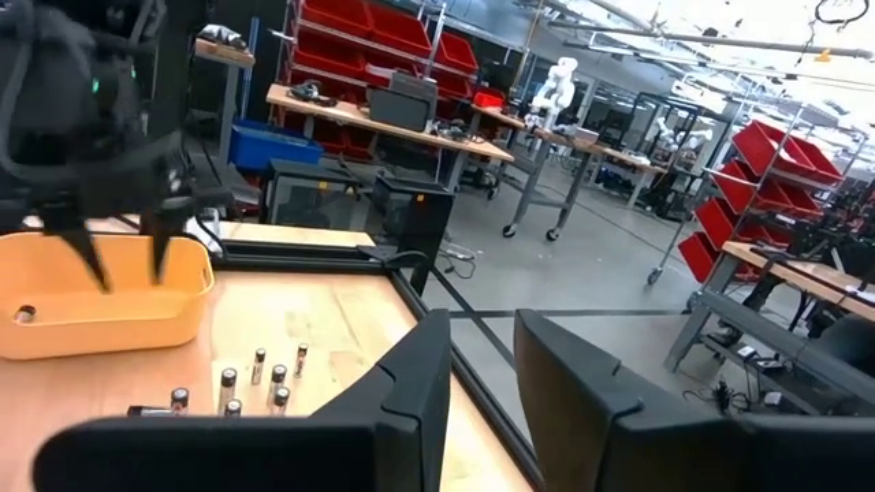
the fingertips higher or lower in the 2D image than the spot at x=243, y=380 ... Higher.
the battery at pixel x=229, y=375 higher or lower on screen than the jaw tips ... Lower.
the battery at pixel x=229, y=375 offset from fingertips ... 218 mm left; 210 mm down; 261 mm forward.
